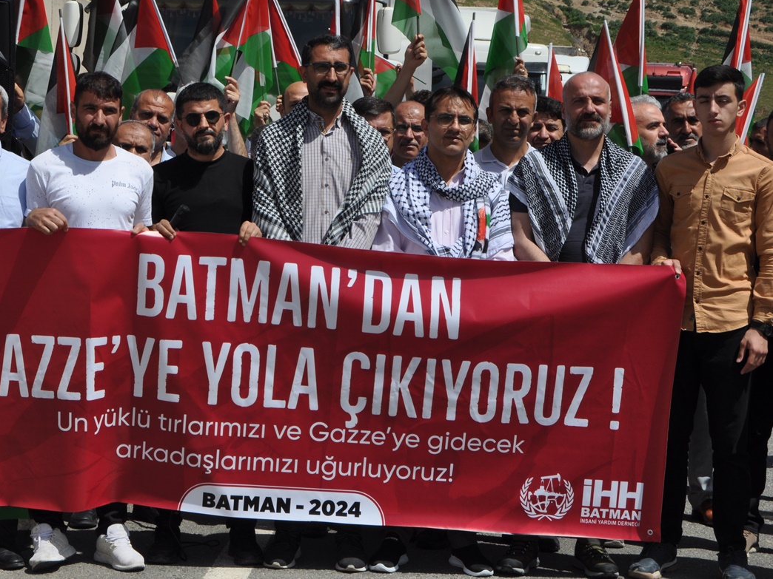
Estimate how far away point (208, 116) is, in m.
7.535
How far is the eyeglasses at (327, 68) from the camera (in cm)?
732.0
